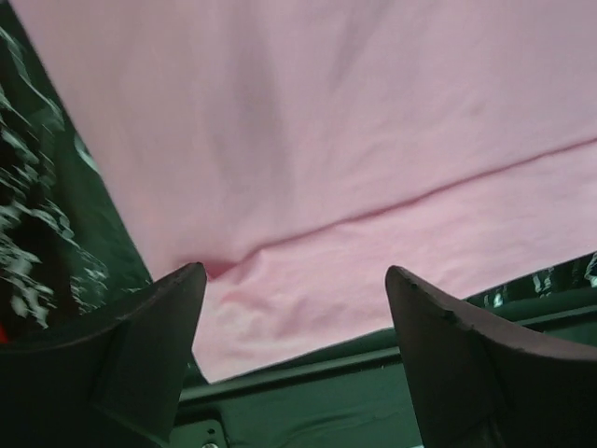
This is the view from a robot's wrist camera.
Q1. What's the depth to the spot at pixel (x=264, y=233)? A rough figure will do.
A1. 27 centimeters

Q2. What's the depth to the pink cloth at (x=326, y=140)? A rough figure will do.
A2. 25 centimeters

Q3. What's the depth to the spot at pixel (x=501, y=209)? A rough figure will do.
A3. 30 centimeters

